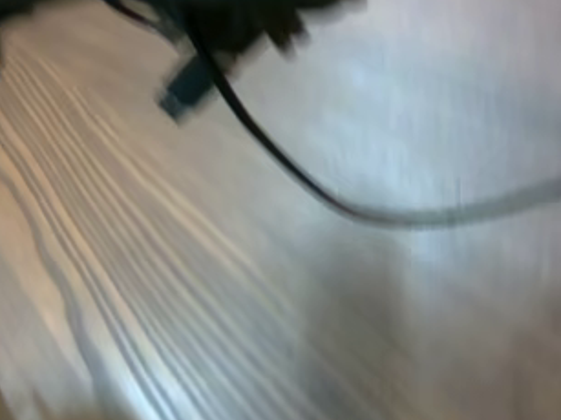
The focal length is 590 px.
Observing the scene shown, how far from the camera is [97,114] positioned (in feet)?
1.47

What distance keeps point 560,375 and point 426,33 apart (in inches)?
6.82

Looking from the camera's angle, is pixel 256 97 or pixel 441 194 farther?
pixel 256 97

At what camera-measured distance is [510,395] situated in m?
0.24

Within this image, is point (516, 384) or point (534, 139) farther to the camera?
point (534, 139)

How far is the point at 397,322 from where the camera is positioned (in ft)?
0.90

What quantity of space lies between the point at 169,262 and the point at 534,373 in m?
0.20

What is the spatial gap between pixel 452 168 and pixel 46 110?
352mm

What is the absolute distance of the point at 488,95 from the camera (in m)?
0.29

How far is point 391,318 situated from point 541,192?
7.9 centimetres

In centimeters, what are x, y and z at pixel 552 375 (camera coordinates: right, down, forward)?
(9.9, 6.2, 23.8)

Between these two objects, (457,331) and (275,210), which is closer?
(457,331)

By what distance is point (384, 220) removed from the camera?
295 millimetres

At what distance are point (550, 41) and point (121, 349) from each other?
0.27 meters

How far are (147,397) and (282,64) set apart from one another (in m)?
0.21

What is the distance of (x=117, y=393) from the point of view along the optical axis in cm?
34.2

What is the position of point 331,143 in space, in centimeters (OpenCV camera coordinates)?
(2.5, -3.5, 32.6)

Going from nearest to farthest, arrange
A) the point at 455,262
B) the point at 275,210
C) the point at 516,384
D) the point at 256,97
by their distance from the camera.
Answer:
1. the point at 516,384
2. the point at 455,262
3. the point at 275,210
4. the point at 256,97

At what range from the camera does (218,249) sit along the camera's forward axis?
0.34 m

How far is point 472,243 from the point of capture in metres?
0.27

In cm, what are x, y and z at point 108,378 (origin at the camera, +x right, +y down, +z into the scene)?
(-10.6, 10.4, 35.0)

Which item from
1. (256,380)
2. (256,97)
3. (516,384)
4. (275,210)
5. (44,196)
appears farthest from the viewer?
(44,196)

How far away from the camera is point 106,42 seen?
1.561 feet
